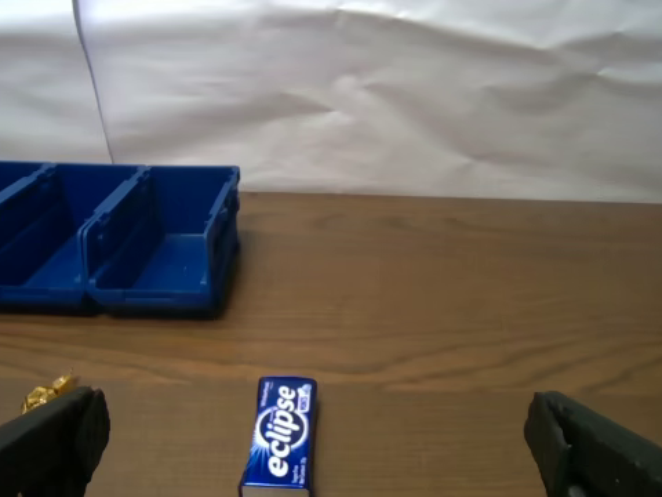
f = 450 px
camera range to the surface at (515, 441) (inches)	11.3
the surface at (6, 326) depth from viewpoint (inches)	14.2
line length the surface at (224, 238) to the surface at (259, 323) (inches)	3.2
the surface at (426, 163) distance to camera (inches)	23.2
